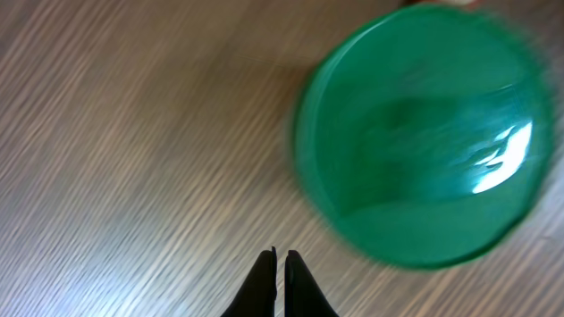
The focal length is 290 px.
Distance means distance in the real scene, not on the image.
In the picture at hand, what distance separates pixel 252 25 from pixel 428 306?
0.185m

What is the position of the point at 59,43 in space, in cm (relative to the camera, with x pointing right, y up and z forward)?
(-11.2, 5.8, 14.3)

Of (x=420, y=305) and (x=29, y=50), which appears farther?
(x=420, y=305)

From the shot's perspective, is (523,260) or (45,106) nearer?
(45,106)

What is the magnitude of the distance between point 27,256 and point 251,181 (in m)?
0.125

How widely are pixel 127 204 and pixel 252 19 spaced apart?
0.116 m

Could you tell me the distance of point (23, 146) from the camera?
5.77 inches

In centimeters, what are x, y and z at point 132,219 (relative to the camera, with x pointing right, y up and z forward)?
(-7.9, -3.2, 15.3)

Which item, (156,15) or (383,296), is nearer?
(156,15)

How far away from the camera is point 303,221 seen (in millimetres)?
159

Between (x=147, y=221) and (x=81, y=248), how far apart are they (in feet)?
0.126

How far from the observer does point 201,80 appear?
0.148m

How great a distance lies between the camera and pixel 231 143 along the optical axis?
152 millimetres

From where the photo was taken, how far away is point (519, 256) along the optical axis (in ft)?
0.552

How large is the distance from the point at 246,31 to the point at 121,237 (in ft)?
0.415

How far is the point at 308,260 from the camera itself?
161 millimetres

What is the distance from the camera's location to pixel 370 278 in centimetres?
16.4

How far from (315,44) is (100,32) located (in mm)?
109

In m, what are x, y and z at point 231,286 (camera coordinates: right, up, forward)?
(-0.028, -0.071, 0.159)

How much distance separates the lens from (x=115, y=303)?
156 millimetres

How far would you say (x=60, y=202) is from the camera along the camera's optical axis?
150mm
